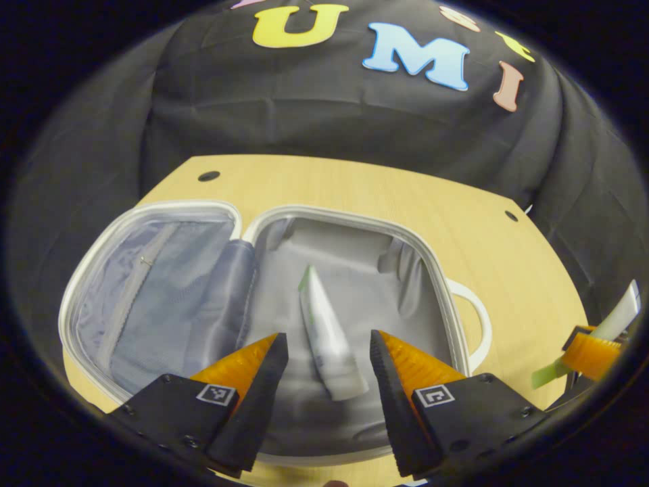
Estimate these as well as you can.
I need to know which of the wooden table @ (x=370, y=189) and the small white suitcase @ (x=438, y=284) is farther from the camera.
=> The wooden table
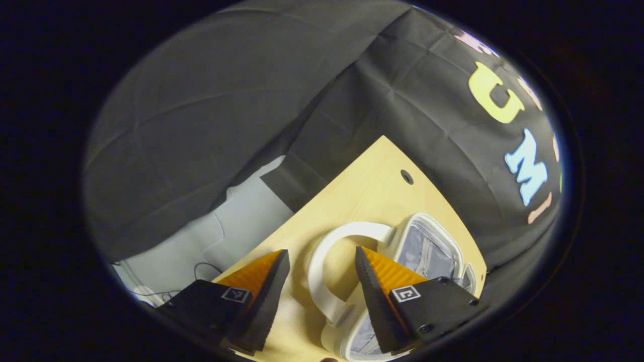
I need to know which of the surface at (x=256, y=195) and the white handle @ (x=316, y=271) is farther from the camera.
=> The surface at (x=256, y=195)
